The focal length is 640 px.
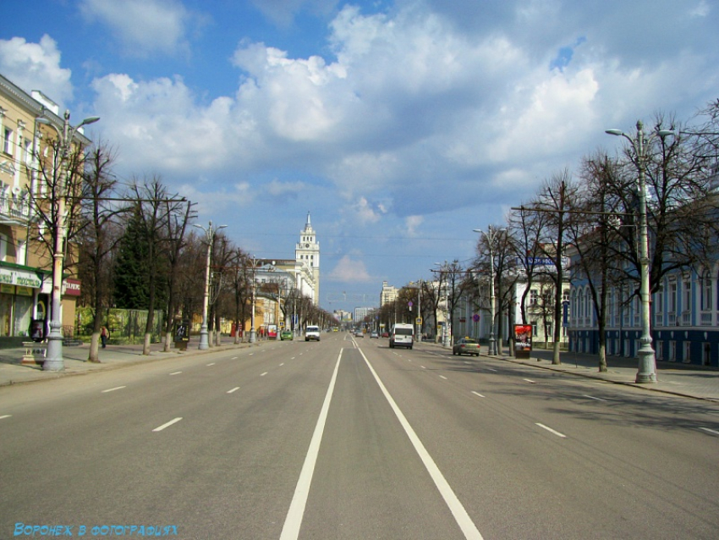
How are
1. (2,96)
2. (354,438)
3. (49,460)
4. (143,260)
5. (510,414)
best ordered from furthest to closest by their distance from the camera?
(143,260) → (2,96) → (510,414) → (354,438) → (49,460)

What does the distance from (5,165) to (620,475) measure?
126 feet

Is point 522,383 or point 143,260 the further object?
point 143,260

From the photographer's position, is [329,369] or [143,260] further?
[143,260]

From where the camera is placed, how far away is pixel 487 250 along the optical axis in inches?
2140

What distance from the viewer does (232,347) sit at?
58.5 m

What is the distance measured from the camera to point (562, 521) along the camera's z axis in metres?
6.21

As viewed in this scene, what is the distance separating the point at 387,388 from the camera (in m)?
20.7

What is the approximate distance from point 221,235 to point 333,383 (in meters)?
40.2

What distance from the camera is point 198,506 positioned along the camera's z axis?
6.48 m

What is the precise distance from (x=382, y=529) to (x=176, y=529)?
187 centimetres

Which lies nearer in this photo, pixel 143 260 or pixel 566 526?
pixel 566 526

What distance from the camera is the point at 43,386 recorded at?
19.7 metres

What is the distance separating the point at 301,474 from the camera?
8008mm

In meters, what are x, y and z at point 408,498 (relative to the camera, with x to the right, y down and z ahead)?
(0.53, 2.48, 6.95)

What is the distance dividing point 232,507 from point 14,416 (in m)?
8.09

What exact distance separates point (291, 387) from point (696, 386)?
15.3 m

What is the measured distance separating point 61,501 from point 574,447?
7592 millimetres

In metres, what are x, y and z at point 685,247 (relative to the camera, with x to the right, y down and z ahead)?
(15.22, -1.05, 29.86)

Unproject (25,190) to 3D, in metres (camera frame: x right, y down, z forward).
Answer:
(-20.00, -4.74, 38.34)

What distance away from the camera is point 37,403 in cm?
1491

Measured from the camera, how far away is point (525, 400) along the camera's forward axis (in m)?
17.7

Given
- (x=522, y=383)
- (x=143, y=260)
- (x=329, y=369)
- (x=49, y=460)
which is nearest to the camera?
(x=49, y=460)
